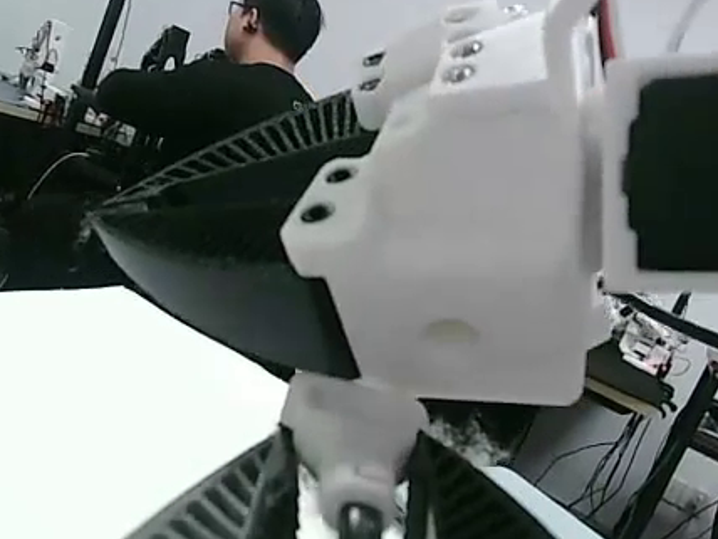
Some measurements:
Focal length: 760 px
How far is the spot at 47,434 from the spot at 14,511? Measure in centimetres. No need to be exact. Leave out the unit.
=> 11
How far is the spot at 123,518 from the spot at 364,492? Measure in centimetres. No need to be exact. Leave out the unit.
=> 39
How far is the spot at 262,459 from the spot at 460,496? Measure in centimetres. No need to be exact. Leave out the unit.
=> 3
